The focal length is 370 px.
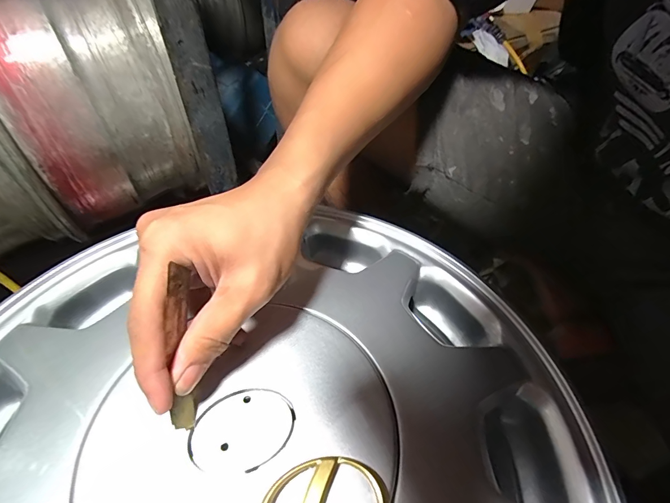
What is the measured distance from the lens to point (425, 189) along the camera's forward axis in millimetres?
428

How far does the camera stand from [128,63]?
45.6 cm

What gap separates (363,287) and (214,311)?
13.1 centimetres

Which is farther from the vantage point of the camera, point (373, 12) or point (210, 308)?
point (373, 12)

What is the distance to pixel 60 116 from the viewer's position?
43.1 centimetres

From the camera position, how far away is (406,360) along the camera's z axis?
253 mm

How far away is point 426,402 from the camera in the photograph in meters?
0.23

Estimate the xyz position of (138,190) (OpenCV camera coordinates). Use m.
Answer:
(-0.301, -0.093, 0.567)

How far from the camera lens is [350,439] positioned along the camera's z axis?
0.21m

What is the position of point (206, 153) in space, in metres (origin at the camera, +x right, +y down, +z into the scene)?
(-0.177, -0.135, 0.510)

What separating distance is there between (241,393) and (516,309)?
0.36m

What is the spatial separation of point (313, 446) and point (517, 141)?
347mm

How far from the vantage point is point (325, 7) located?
34.0 centimetres

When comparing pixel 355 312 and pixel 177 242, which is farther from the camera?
pixel 355 312

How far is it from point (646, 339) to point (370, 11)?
37.4 centimetres

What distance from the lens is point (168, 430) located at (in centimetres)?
21.2

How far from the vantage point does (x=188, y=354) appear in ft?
0.63

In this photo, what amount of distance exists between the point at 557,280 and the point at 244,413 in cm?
38.9

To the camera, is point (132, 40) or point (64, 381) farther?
point (132, 40)

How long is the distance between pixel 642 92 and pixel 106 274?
1.448 feet

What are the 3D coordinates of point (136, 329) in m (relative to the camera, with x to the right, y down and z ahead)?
(-0.095, 0.037, 0.176)

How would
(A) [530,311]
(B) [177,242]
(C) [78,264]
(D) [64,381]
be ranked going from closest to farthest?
(B) [177,242] < (D) [64,381] < (C) [78,264] < (A) [530,311]

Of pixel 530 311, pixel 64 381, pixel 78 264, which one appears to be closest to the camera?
pixel 64 381
